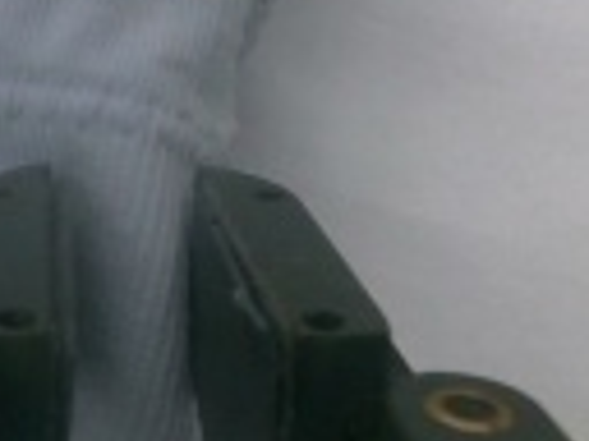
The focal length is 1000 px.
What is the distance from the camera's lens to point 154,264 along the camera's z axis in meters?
0.096

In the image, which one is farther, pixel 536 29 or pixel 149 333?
pixel 536 29

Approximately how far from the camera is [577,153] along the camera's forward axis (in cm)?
14.9

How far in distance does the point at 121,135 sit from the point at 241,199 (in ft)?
0.043

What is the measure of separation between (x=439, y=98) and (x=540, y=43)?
0.018 meters

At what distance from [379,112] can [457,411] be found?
0.265 ft

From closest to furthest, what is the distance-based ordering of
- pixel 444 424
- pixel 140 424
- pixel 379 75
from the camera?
pixel 444 424, pixel 140 424, pixel 379 75

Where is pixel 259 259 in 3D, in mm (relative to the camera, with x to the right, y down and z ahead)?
(-3, 3, 85)

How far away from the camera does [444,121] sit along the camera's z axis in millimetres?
151

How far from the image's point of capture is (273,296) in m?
0.080

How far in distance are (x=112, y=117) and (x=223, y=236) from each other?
0.055 feet

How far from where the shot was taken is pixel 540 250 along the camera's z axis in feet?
0.463

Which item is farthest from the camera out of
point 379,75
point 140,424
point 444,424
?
point 379,75

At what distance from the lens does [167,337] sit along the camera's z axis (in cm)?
9.6

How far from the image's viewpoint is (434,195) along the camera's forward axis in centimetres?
14.4

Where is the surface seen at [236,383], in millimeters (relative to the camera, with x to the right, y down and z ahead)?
(-5, 13, 84)

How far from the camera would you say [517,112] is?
0.499 feet

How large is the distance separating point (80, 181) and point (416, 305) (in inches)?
2.16

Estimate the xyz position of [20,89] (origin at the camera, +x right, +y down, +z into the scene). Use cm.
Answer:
(-2.7, -1.3, 9.5)

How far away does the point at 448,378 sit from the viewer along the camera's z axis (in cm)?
7.7

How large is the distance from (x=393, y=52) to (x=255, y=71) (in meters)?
0.020

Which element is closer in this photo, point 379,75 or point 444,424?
point 444,424
